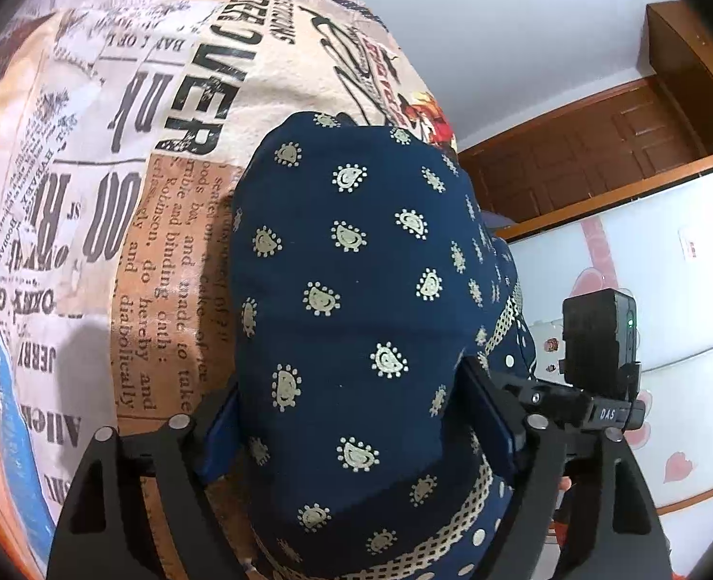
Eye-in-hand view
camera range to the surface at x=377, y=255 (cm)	9.3
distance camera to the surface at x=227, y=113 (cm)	13.7
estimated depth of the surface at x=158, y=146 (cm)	12.1
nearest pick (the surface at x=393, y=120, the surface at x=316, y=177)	surface at x=316, y=177
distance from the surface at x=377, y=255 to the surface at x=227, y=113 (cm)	13.1
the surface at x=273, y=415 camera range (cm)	8.2
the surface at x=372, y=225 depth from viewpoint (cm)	9.5
